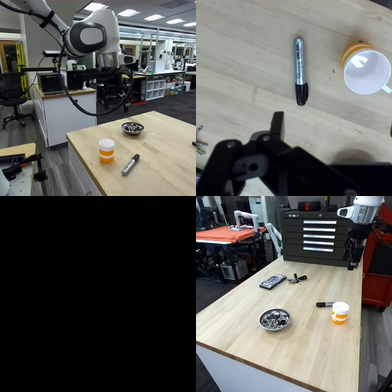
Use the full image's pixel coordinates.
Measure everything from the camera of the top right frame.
Q: What's the depth to the cup near 366,72? Answer in a sentence.
A: Its depth is about 385 mm.
Q: From this vantage point, how far off is point 343,135? Tell me briefly.
A: Maybe 469 mm.
Q: the depth at point 229,120? Tell me briefly.
A: About 492 mm from the camera.
Q: Let me know the depth of point 257,80. Tell me briefly.
A: Estimated at 436 mm.
Q: how far is it the cup near 366,72 to point 313,54
Answer in a sentence.
A: It's about 110 mm.
Q: What's the range from the camera to point 313,54? Tell me briefly.
A: Roughly 395 mm.
Q: hey which is further back, point 202,176 or point 285,18
Tell me briefly.
A: Point 285,18, I'd say.
Q: Can you tell how far point 374,93 is from the camera? Tell me briefly.
A: 414 mm.
